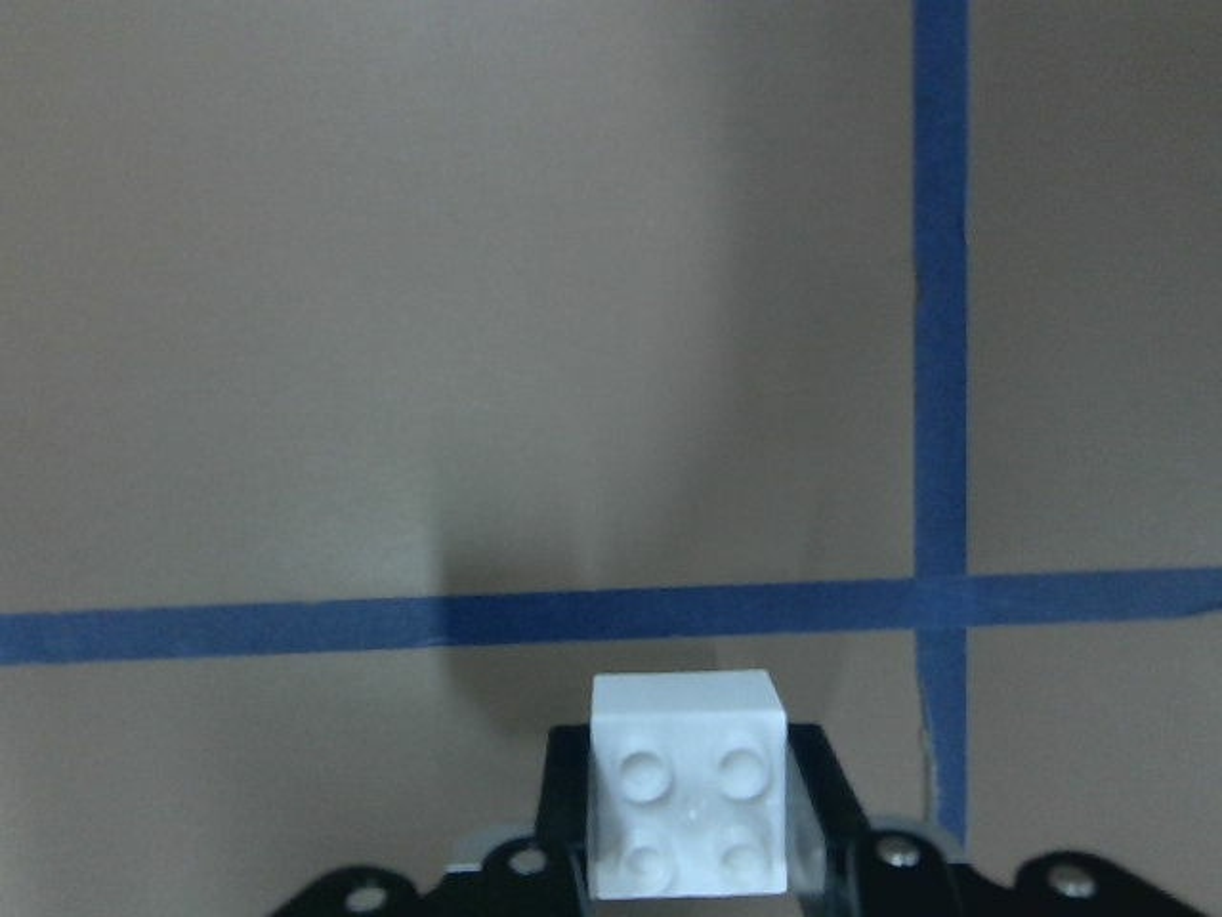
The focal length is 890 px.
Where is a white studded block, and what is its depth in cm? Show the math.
Position in the image: (690, 744)
Endpoints: (594, 785), (783, 785)
Apparent size = 783 - 594 = 189 px
Physical size: about 3.0 cm
Distance from the camera = focal length * physical size / apparent size = 890 * 3.0 / 189 = 14.1 cm
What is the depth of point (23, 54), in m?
0.16
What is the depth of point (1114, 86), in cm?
16.2
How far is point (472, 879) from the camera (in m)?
0.11
